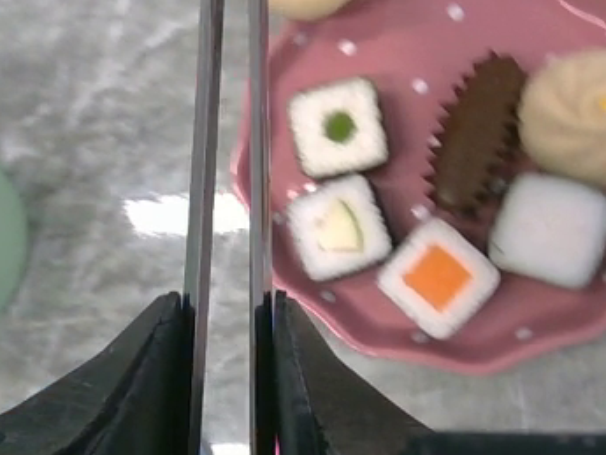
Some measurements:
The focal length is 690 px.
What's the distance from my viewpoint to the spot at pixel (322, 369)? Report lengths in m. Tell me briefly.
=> Around 0.101 m.
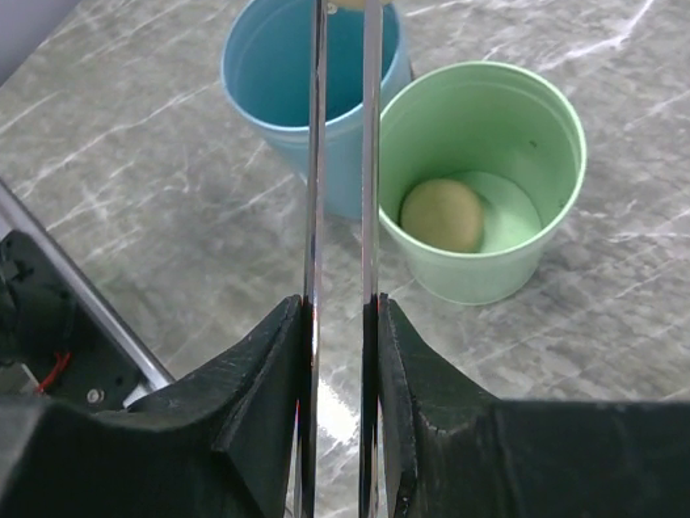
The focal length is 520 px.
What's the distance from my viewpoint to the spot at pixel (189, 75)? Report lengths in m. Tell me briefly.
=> Around 0.492 m.
